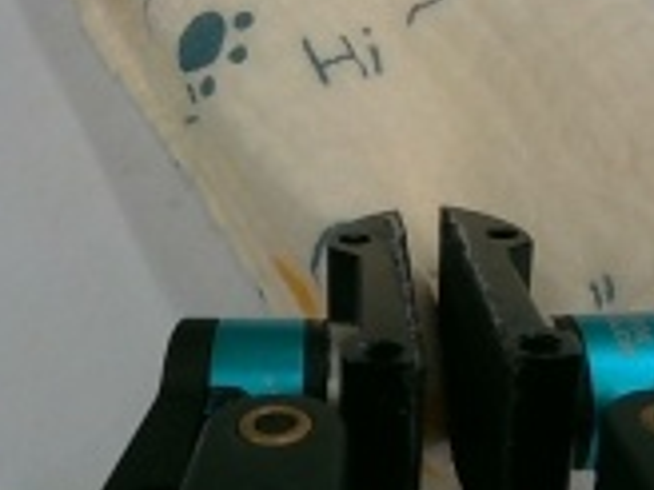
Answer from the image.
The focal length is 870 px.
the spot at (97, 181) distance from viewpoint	16.8 cm
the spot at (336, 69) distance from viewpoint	14.1 cm
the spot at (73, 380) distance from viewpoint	14.5 cm
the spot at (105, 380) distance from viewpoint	14.3 cm
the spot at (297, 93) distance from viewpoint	14.0 cm
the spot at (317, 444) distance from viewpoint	6.7 cm
